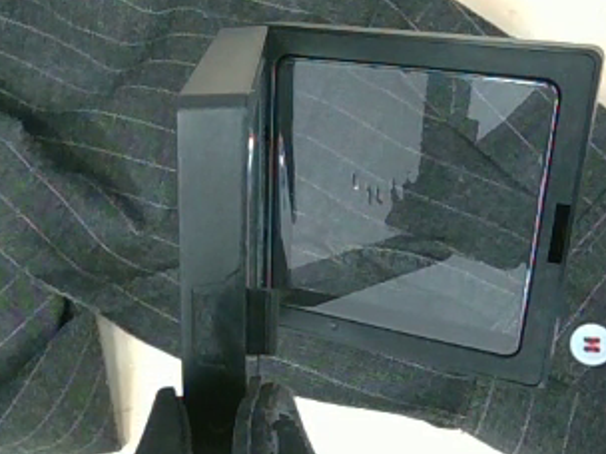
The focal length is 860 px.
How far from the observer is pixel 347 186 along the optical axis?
181 millimetres

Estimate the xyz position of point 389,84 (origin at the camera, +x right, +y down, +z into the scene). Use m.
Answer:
(0.017, -0.028, 0.173)

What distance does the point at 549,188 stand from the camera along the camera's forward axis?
0.169 m

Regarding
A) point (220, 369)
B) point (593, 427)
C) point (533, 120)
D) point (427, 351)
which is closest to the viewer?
point (220, 369)

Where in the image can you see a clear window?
(409, 204)

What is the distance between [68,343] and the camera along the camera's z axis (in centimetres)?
25.4

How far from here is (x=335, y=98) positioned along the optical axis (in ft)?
0.581

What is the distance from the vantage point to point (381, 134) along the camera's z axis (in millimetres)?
176

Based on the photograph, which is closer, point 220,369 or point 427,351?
point 220,369

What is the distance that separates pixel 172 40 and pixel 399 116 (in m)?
0.100

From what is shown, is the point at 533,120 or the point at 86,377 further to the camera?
the point at 86,377

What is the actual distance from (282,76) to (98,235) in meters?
0.105

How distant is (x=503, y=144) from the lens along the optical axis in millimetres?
169

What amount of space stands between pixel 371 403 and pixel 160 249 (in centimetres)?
8.3

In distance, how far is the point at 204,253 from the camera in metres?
0.126

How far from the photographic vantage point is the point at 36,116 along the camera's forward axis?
265 mm

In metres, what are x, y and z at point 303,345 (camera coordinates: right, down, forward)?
(0.000, 0.034, 0.248)
